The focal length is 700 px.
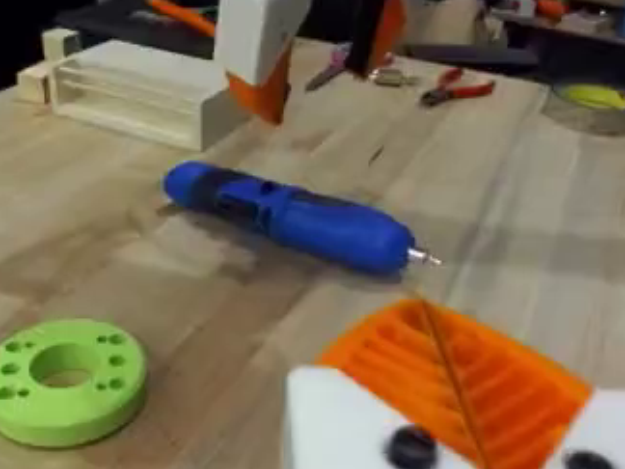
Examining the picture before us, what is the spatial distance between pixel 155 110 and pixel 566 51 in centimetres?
176.3

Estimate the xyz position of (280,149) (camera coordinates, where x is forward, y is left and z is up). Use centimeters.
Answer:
(70.1, 3.2, 8.4)

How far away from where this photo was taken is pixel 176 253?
51.9 centimetres

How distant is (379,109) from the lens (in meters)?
0.820

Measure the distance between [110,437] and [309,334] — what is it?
0.477 feet

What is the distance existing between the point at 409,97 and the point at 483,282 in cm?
38.9

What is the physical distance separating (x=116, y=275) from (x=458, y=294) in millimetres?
243

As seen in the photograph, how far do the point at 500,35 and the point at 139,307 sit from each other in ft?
5.534

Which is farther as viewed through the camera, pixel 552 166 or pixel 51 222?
pixel 552 166

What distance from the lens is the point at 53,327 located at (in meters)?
0.401

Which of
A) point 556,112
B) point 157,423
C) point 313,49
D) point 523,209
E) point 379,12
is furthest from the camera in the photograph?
point 313,49

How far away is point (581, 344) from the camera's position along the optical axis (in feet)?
1.550

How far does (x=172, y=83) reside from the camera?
69.2 cm

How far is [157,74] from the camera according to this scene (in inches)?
28.01

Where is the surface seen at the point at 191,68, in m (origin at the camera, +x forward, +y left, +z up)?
(0.729, 0.126, 0.171)

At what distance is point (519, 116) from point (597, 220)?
0.793ft

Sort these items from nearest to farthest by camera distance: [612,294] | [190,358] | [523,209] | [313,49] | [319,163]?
[190,358], [612,294], [523,209], [319,163], [313,49]

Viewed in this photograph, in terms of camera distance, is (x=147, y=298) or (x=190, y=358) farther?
(x=147, y=298)

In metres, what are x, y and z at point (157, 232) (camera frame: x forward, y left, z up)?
(0.541, 0.122, 0.001)

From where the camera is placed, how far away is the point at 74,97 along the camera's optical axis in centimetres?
73.4

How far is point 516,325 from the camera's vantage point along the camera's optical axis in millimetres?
484

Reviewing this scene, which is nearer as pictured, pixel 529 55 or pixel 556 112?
pixel 556 112

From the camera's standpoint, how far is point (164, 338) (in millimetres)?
434
